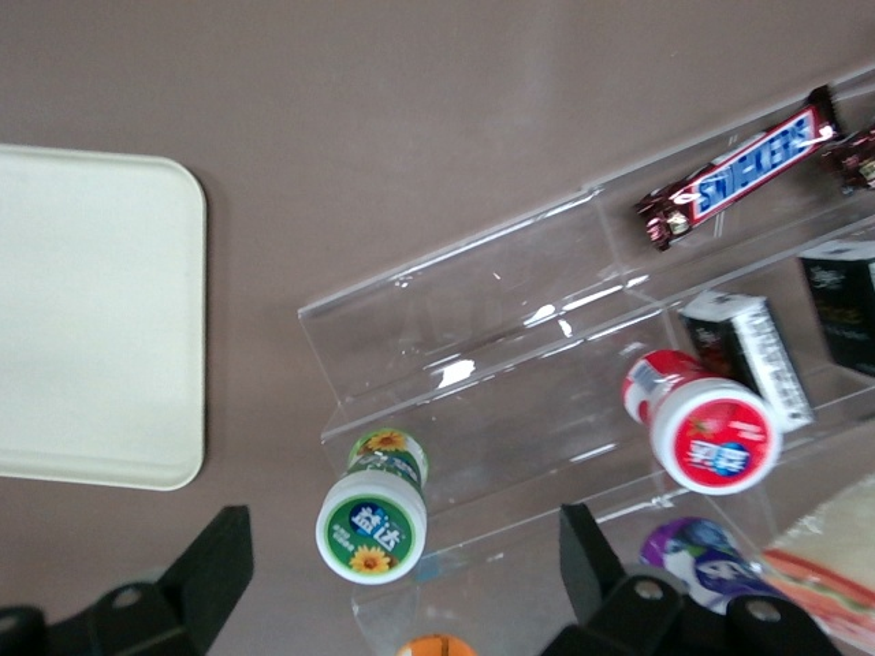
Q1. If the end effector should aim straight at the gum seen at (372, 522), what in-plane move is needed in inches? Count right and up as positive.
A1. [-1.0, -2.2]

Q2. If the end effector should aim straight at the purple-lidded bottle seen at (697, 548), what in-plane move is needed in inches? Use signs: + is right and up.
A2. [5.2, -2.5]

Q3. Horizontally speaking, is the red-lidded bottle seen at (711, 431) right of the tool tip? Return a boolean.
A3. true

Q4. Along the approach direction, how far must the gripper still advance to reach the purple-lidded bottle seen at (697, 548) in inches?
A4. 3.5

